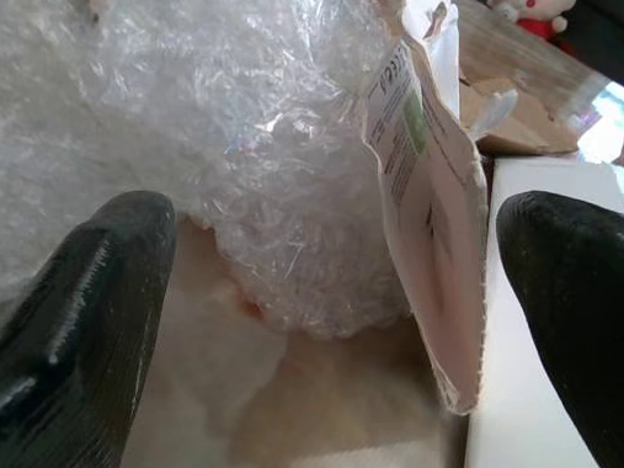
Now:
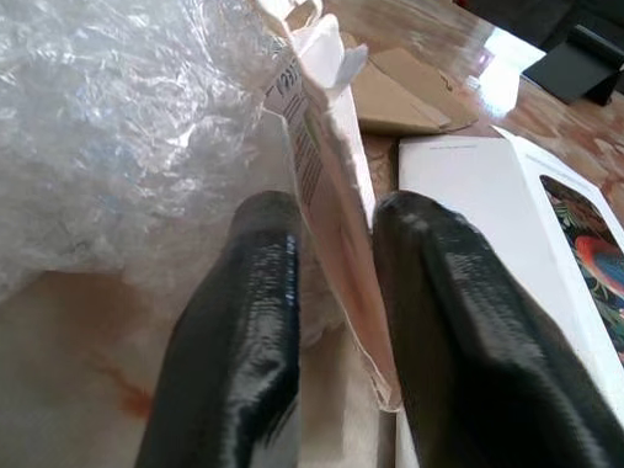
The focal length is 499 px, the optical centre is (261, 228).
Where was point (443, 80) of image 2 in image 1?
[546, 111]
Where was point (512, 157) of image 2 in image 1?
[613, 180]
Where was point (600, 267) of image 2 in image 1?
out of view
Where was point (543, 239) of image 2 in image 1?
out of view
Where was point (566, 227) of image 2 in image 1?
out of view
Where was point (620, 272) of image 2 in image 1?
out of view
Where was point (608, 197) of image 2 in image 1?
out of view
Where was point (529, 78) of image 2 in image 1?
out of view
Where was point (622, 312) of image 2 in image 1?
out of view
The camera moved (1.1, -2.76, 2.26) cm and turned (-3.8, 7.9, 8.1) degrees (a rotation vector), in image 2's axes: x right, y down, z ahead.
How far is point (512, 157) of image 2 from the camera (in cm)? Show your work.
Match in image 1: (613, 180)
Lens distortion: small
Without the rotation = (613, 180) rotated by (3.8, -7.9, -8.1) degrees = (510, 110)
Disparity in y = 110 − 157 = -47 px
Pixels from centre = 110 − 228 = -118 px
Depth = (focal length × move down − pixels from centre × move ahead) / disparity = (499 × (-2.76) − (-118) × 2.26) / (-47) = (-1377.24 − (-266.68)) / (-47) = -1110.56 / (-47) = 23.6 cm
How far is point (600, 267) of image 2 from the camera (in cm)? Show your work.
Match in image 1: out of view, so can't triangulate
Depth ≈ 18.7 cm
